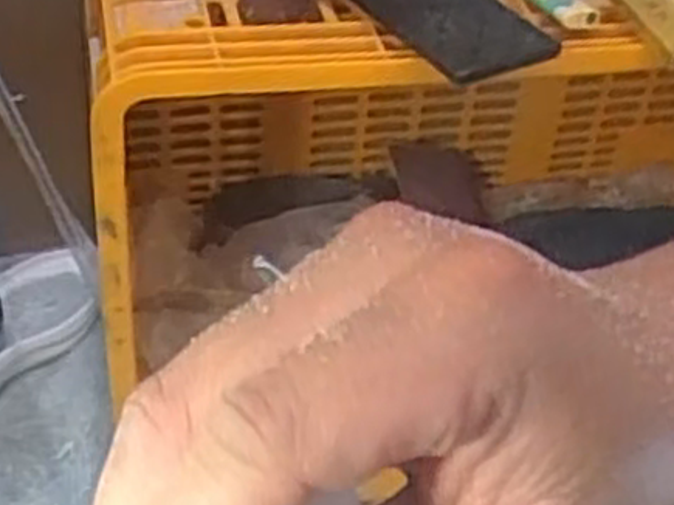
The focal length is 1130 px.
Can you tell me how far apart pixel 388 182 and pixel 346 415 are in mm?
1067

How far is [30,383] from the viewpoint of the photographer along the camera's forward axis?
1.064 metres

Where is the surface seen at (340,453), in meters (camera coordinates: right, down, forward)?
(0.000, 0.029, 0.167)

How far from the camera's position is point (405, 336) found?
0.567ft

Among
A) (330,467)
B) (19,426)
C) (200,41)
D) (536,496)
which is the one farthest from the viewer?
(19,426)

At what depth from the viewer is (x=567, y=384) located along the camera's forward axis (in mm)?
183

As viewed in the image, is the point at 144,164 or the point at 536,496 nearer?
the point at 536,496

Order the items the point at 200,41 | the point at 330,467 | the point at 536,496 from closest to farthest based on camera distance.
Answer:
the point at 330,467, the point at 536,496, the point at 200,41

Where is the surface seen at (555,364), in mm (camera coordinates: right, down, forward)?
(34, 18, 182)

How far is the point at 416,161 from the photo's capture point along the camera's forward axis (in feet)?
3.998

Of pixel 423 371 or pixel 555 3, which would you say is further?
pixel 555 3

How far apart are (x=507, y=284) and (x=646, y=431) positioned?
4.1 cm

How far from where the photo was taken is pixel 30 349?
3.486 feet

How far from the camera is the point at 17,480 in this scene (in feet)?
3.223

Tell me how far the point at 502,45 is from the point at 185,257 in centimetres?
43.5

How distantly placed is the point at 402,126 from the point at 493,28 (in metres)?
0.549

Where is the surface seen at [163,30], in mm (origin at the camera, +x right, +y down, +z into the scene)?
(-104, -134, 670)

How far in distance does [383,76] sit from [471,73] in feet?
0.177

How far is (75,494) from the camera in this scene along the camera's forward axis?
3.193 ft

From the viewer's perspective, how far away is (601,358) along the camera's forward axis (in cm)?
18.9

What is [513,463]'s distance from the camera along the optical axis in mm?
186

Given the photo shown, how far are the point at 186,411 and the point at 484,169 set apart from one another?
1.083m
